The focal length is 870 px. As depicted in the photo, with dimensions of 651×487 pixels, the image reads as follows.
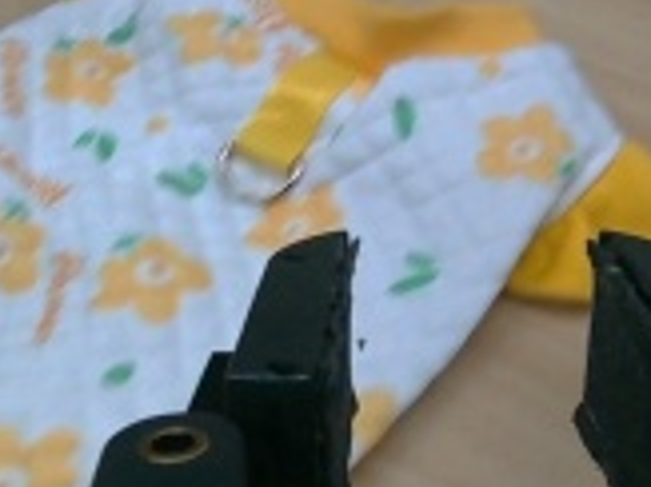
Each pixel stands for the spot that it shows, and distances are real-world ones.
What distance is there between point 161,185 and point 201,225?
2.0cm

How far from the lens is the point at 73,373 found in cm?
20.9

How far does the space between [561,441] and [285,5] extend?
0.17 meters

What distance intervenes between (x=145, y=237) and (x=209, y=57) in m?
0.07

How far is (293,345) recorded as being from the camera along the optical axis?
0.08m

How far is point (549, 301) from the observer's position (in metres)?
0.24

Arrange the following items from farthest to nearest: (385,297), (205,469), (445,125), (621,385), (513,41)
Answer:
(513,41)
(445,125)
(385,297)
(621,385)
(205,469)

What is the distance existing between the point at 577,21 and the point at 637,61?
3.0cm

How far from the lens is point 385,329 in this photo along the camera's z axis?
217 mm

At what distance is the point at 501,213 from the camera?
231 mm

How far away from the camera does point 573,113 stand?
0.25 metres

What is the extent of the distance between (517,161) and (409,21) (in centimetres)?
7.1

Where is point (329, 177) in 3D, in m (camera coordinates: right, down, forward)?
(0.002, -0.019, 0.251)

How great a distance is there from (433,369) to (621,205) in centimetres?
7.6

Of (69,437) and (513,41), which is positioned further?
(513,41)

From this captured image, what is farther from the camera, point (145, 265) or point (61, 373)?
point (145, 265)

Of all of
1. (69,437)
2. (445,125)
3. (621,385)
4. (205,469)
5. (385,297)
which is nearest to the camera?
(205,469)

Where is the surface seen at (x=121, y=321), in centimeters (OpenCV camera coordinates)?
(-4.9, 1.9, 21.8)

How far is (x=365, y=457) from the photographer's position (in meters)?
0.21

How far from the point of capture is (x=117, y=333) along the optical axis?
0.707 feet

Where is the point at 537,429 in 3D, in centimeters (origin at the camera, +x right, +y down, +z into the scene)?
(5.2, 4.6, 21.0)

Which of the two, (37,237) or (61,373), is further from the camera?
(37,237)

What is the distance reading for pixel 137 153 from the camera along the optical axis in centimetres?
26.2
